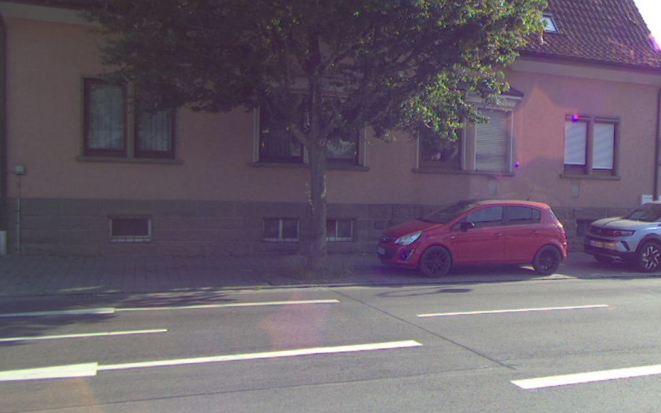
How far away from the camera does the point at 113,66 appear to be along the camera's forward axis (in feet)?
40.4

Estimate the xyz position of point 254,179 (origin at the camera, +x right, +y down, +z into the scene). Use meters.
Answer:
(-1.61, -0.58, 15.40)

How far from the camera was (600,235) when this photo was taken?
46.6 ft

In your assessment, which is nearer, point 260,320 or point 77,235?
point 260,320

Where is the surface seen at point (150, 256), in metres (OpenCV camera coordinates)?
(-3.45, 0.95, 14.12)

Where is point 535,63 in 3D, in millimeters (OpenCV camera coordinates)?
(5289, -3566, 16760)

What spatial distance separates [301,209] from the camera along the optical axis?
15378 mm

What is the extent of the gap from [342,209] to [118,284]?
19.3ft

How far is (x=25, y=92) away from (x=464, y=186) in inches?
374

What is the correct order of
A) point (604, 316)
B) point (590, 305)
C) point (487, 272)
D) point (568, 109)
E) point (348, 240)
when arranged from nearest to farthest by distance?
point (604, 316)
point (590, 305)
point (487, 272)
point (348, 240)
point (568, 109)

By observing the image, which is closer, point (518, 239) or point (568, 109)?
point (518, 239)

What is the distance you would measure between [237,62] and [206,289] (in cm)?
454

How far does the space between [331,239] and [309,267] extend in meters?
2.95

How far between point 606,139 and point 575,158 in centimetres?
108

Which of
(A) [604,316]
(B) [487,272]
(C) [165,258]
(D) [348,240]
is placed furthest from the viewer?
(D) [348,240]

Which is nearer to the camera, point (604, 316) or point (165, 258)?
point (604, 316)

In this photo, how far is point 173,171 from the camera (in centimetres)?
1508

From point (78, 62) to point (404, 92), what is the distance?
657cm

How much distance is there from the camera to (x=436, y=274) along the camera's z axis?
12.3 metres

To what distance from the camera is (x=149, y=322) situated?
8106 mm

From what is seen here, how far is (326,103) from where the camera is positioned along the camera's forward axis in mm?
12972

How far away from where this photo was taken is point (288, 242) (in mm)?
15366

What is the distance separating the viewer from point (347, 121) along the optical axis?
1263 centimetres
